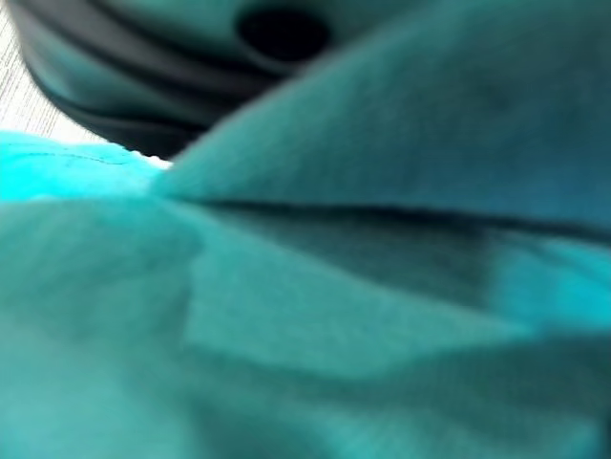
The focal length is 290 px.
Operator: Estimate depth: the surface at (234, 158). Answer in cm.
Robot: 6.7 centimetres
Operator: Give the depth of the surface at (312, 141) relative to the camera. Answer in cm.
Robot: 6.5 centimetres
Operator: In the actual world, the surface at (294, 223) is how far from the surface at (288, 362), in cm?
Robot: 3.3 centimetres
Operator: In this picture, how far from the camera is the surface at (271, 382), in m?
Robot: 0.066 metres
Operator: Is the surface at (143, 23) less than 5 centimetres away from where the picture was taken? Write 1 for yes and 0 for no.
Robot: 0
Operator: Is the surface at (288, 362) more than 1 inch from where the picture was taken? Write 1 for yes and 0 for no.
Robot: 1
